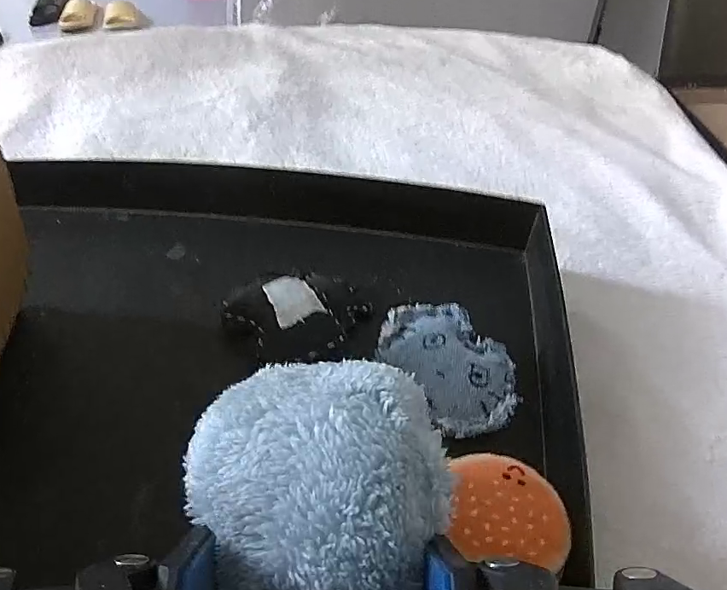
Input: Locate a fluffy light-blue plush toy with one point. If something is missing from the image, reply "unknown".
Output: [319, 491]
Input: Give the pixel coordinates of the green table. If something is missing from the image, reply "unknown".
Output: unknown
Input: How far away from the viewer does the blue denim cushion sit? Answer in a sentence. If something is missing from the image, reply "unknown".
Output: The estimated depth of the blue denim cushion from the camera is 238 mm.
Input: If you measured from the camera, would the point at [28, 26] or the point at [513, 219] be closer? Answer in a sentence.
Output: Measured from the camera, the closer of the point at [28, 26] and the point at [513, 219] is the point at [513, 219].
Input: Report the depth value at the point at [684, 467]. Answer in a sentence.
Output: The distance between the lens and the point at [684, 467] is 235 mm.
